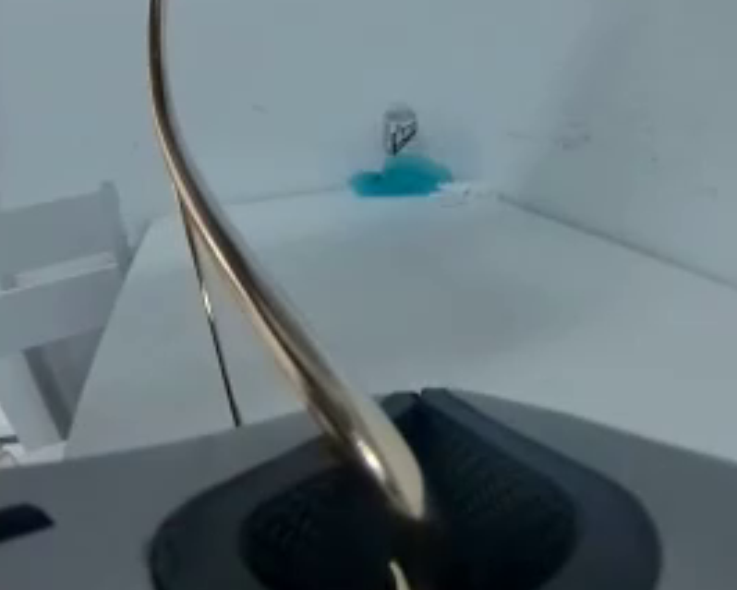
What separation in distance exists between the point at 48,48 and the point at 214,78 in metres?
0.30

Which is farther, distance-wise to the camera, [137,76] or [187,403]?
[137,76]

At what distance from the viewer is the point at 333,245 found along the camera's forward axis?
1.830 feet

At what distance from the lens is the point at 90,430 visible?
0.876 ft

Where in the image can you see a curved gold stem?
(220,256)

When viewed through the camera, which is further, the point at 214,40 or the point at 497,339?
the point at 214,40

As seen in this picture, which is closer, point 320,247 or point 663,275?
point 663,275

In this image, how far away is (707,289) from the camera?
35.2 cm

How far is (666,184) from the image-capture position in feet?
1.33

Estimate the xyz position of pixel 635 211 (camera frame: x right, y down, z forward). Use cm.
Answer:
(33.6, -9.3, 45.8)

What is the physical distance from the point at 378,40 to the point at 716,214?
66.9 cm

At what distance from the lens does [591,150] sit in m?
0.49

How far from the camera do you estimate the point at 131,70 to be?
61.4 cm

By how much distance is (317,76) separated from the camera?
2.368ft

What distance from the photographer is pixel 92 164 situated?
0.66 metres

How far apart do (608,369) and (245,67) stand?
73.0 cm

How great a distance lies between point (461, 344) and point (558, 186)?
372 mm

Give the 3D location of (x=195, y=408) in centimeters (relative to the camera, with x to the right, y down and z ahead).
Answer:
(-12.0, 8.2, 29.1)
